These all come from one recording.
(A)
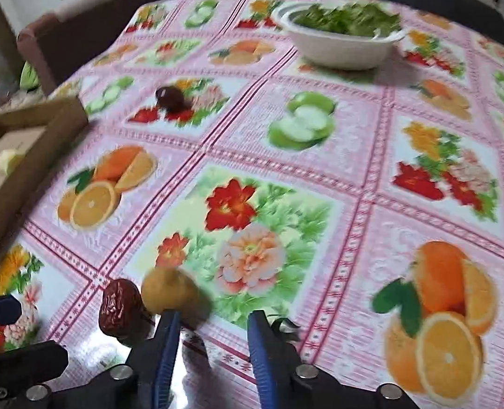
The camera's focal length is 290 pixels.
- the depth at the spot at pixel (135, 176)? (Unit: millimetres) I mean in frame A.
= 203
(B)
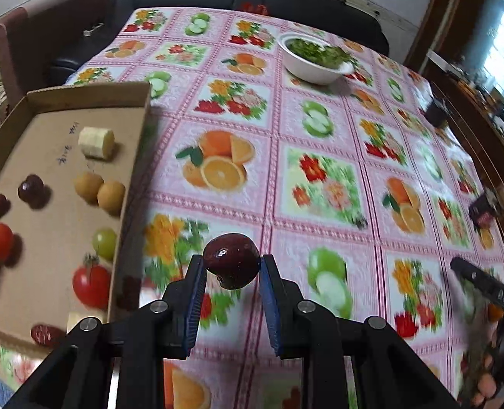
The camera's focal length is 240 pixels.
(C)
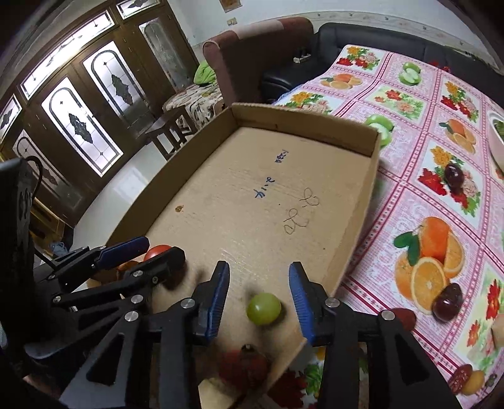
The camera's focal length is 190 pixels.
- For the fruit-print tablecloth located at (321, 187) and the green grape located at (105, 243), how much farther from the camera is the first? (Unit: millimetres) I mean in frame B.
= 101
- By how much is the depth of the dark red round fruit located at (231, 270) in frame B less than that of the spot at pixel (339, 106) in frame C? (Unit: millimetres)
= 134
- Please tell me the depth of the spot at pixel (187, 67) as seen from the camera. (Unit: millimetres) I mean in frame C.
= 2249
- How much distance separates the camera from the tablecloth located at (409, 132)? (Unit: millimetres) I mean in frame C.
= 185
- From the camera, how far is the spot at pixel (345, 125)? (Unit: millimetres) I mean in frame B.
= 330
